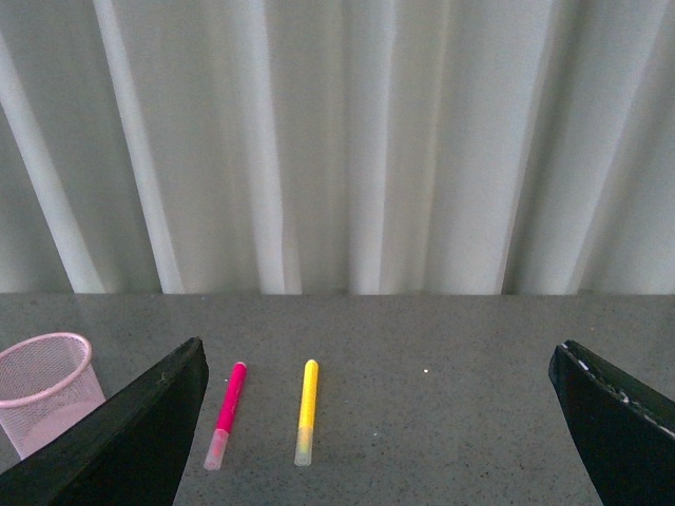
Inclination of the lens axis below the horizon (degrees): 28
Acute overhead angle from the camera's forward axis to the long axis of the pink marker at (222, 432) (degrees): 2
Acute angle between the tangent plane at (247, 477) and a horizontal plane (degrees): 0
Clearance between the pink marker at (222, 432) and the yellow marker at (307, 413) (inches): 3
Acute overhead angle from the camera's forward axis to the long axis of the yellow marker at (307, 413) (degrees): 2
